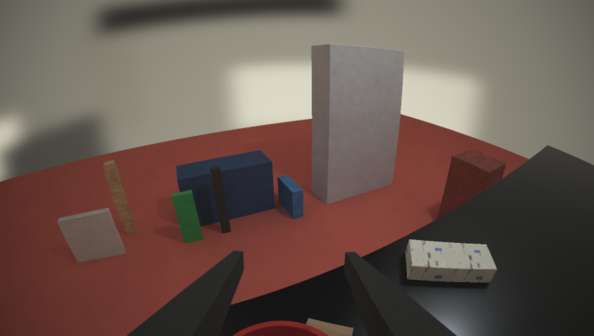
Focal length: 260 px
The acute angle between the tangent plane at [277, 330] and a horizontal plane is 90 degrees.
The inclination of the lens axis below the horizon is 24 degrees.
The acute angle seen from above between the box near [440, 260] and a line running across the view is 16 degrees.
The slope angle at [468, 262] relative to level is 0 degrees.
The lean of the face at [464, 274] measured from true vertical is 0 degrees.
